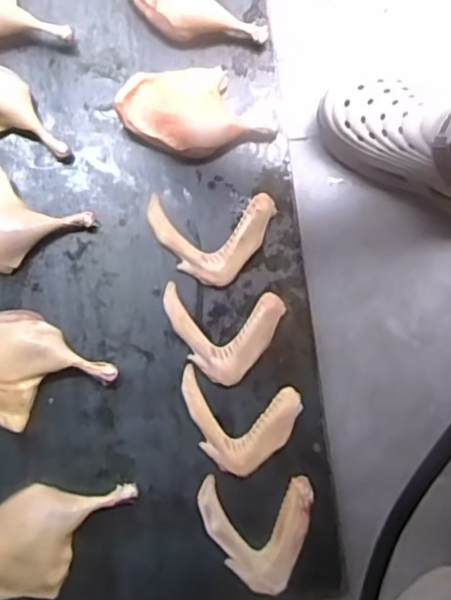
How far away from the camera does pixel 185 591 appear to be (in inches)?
23.10

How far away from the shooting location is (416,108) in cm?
64.6

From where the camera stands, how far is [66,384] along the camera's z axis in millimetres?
602

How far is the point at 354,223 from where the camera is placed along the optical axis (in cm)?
70.1

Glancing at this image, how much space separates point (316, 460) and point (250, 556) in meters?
0.105

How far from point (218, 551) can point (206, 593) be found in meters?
0.041

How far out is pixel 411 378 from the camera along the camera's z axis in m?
0.683

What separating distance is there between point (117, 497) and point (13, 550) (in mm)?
96

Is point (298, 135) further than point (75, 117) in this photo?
Yes

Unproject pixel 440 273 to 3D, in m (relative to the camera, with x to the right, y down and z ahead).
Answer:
(0.244, -0.033, 0.702)

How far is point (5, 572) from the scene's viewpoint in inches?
21.88

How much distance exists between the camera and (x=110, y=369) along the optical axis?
0.579 meters

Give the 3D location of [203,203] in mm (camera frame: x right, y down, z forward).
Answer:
(-23, -101, 628)

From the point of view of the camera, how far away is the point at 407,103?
2.133 feet

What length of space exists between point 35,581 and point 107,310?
0.244 metres

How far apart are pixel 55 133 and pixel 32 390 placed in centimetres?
26.3

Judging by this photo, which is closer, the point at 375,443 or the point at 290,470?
the point at 290,470

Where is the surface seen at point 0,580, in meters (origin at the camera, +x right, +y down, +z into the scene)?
(-0.196, 0.242, 0.558)

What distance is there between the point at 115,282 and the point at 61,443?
16.1 cm

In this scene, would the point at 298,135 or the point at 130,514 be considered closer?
the point at 130,514

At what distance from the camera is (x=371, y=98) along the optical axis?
0.655 meters
